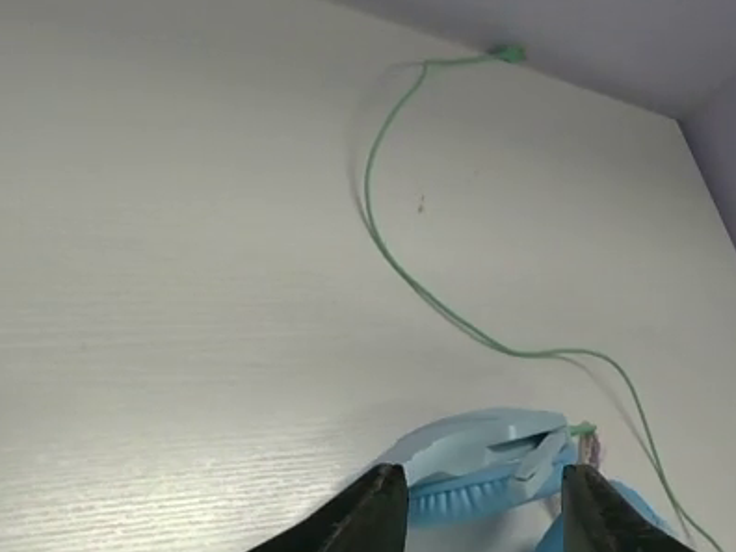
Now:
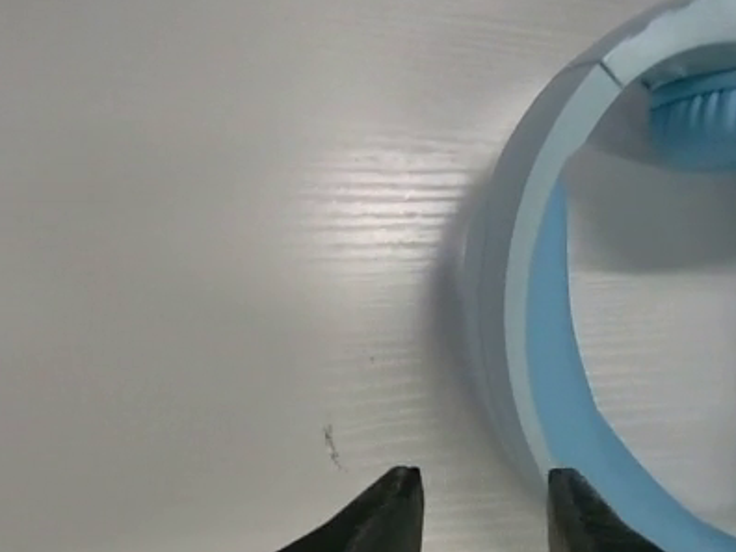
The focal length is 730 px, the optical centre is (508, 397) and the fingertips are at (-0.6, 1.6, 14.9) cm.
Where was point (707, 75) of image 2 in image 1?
[425, 485]
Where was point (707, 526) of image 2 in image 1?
out of view
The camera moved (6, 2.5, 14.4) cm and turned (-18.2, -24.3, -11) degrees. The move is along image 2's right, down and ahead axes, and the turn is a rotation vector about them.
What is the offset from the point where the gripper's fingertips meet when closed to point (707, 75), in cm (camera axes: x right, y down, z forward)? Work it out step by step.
Match in image 1: (425, 485)
Lens distortion: small
Without the rotation = (425, 485) rotated by (18.2, 24.3, 11) degrees = (752, 260)
Shift in y = 260 − 75 = 185 px
Pixels from centre = 260 − 397 = -137 px
Depth = (focal length × move down − pixels from centre × move ahead) / shift = (730 × 2.5 − (-137) × 14.4) / 185 = (1825 − (-1972.8)) / 185 = 3797.8 / 185 = 20.5 cm
Right of the camera = (x − centre x) × depth / focal length = (707 − 508) × 20.5 / 730 = 5.6 cm
Down from the camera = (y − centre y) × depth / focal length = (75 − 397) × 20.5 / 730 = -9.0 cm
From the fingertips = (right, down, depth) − fingertips = (5.6, -9.0, 20.5) − (-0.6, 1.6, 14.9) = (6.2, -10.6, 5.6) cm
Would closing now pinch that exact spot? no
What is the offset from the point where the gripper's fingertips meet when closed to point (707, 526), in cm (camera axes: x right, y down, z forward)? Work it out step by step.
Match in image 1: out of view, so can't triangulate
Depth ≈ 22.9 cm
Right of the camera = (x − centre x) × depth / focal length = (707 − 508) × 22.9 / 730 = 6.2 cm
Down from the camera = (y − centre y) × depth / focal length = (526 − 397) × 22.9 / 730 = 4.0 cm
From the fingertips = (right, down, depth) − fingertips = (6.2, 4.0, 22.9) − (-0.6, 1.6, 14.9) = (6.8, 2.4, 8.0) cm
Would closing now pinch that exact spot? no
